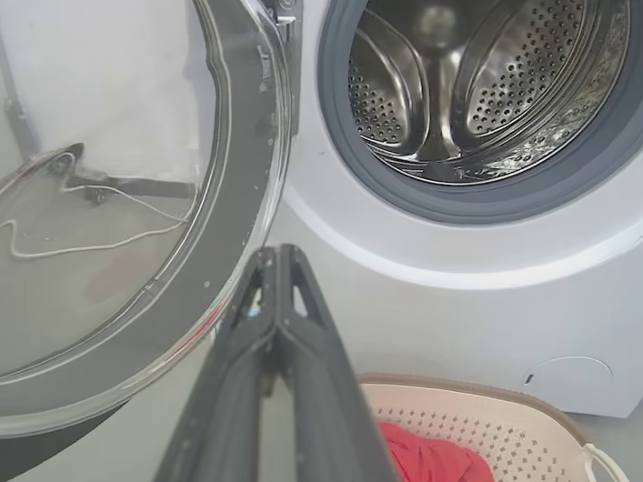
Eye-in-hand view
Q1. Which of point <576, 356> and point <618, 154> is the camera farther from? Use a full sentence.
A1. Between point <576, 356> and point <618, 154>, the greater distance from the camera belongs to point <576, 356>.

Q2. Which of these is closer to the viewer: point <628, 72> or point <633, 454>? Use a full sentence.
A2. In this photo, of point <628, 72> and point <633, 454>, the one closer to the camera is point <628, 72>.

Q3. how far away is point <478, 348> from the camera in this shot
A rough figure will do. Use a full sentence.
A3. Seen from the camera, point <478, 348> lies at a depth of 24 inches.

